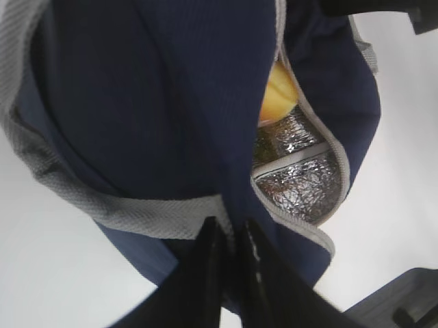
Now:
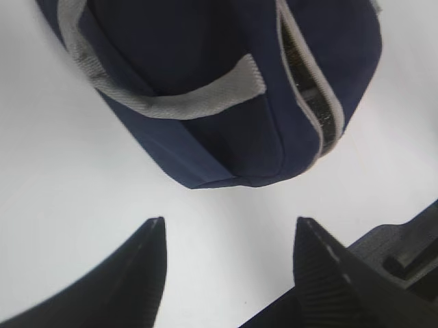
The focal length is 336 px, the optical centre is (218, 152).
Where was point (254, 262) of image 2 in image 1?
hidden
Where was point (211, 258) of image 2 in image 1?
hidden
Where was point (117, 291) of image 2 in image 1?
on the gripper
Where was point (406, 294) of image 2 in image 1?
on the gripper
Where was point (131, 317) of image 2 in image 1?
on the gripper
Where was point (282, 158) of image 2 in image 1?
moved
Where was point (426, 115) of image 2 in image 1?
out of view
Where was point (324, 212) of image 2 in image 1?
[367, 241]
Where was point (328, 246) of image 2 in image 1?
on the gripper
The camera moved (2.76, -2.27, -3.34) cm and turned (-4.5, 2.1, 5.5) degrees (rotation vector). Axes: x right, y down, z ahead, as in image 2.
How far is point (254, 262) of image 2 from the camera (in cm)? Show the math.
Same point in image 1: hidden, so can't triangulate
Estimated depth ≈ 40.0 cm
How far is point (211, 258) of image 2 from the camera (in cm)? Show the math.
Same point in image 1: hidden, so can't triangulate
Estimated depth ≈ 38.1 cm
